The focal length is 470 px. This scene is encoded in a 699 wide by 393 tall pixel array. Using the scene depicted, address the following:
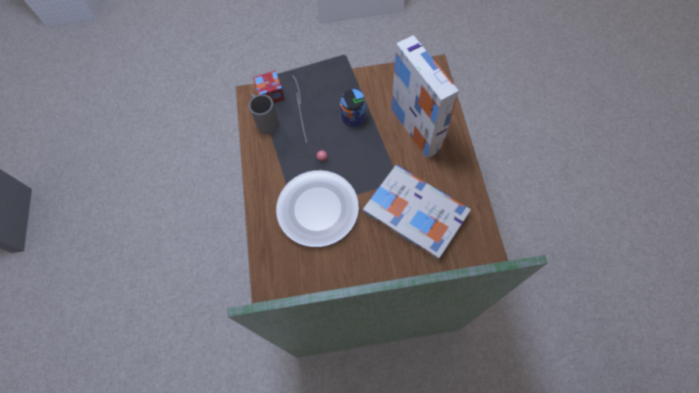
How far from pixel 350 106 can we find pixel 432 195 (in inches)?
13.83

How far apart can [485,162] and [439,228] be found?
119.6 centimetres

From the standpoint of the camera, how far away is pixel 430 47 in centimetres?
267.5

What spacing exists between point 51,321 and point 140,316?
0.408 meters

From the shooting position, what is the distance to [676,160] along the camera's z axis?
2335 millimetres

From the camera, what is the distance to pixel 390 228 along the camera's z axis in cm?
130.8

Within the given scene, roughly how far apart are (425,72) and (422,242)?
0.445 metres

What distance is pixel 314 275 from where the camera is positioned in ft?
4.189

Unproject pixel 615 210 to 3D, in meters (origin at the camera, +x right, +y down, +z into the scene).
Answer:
(1.271, 0.065, 2.242)

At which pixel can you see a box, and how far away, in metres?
(422,96), 1.219 metres

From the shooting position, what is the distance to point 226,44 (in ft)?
8.986

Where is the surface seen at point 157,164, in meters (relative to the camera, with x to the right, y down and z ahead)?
(-1.000, -0.168, 2.435)

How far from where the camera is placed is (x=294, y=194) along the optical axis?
136.6 cm

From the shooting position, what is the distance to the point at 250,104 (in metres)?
1.385

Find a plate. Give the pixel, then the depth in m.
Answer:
[317, 208], 1.351 m

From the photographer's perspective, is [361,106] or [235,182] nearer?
[361,106]

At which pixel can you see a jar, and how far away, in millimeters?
[353, 107], 1368 millimeters

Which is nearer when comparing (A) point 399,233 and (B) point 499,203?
(A) point 399,233

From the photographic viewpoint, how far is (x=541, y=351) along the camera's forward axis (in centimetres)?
200.0

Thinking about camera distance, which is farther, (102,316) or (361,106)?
(102,316)
